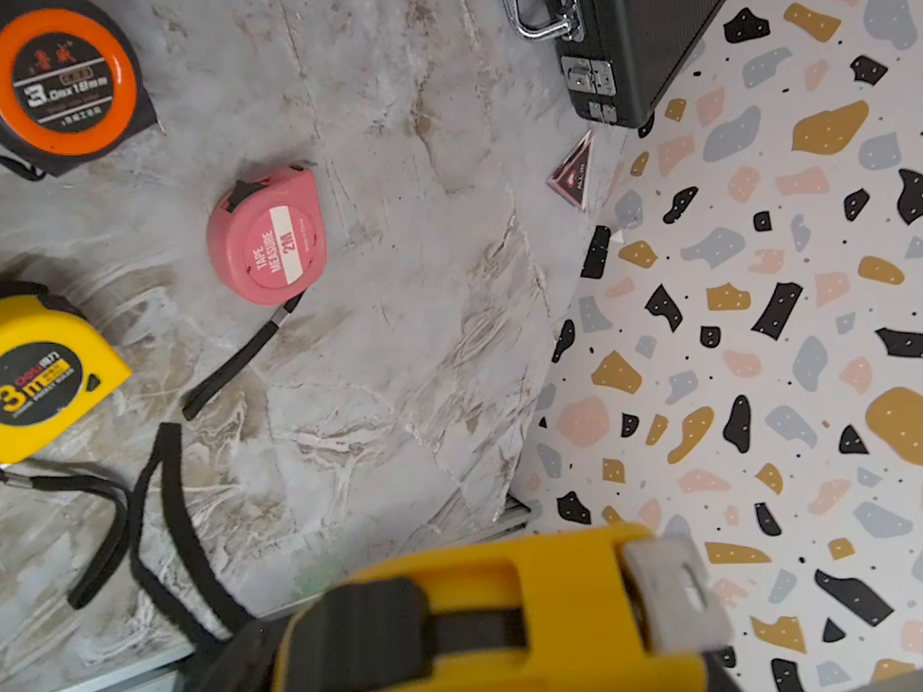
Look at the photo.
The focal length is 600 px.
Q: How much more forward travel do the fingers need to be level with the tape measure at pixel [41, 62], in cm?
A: 14.6
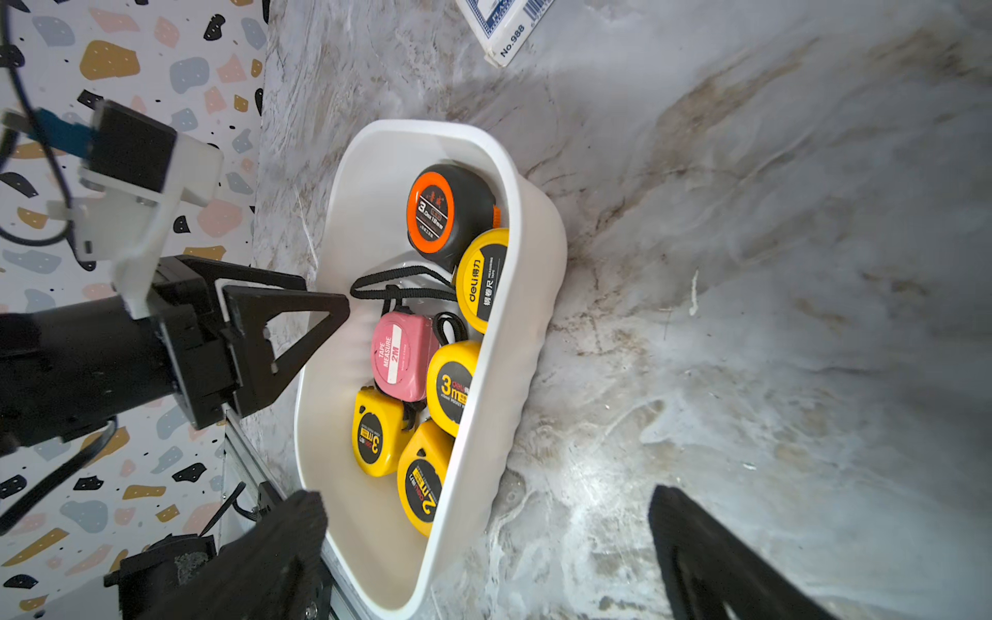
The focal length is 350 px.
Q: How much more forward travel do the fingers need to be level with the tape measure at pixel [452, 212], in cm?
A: 13.2
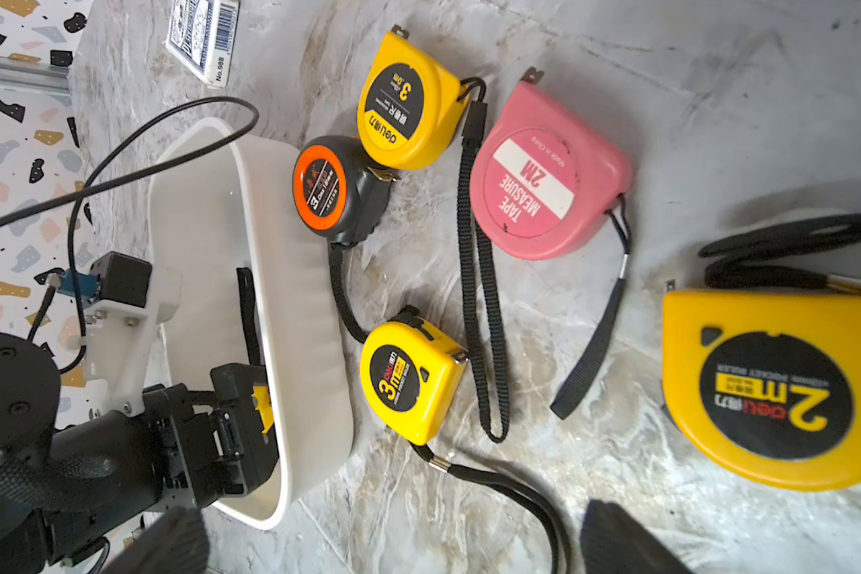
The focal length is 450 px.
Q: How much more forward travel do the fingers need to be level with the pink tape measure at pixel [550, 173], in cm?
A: 11.4
